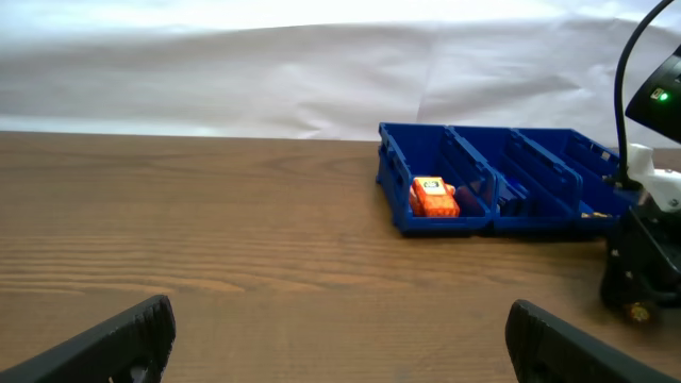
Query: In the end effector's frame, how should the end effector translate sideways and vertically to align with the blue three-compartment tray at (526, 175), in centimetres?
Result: Right by 23.3 centimetres, down by 10.9 centimetres
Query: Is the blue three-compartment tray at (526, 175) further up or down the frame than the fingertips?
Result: Up
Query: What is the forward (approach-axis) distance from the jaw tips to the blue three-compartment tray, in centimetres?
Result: 36.3 centimetres
